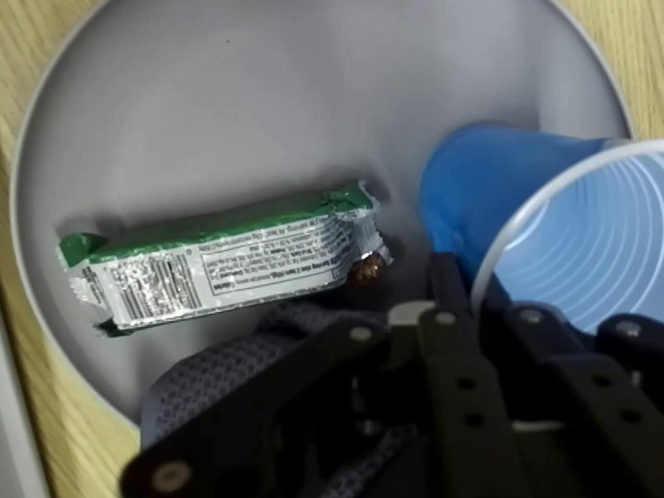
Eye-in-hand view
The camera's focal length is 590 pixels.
How far back from the lens is the blue cup at (497, 177) (cm)? Tell me briefly. Answer: 16.9 cm from the camera.
How far back from the lens is the green-and-white wrapped bar at (221, 255) (cm)? Tell me briefly. Answer: 24.2 cm from the camera.
How far back from the lens is the spot at (422, 79) (cm)? Tell me briefly. Answer: 23.7 cm from the camera.
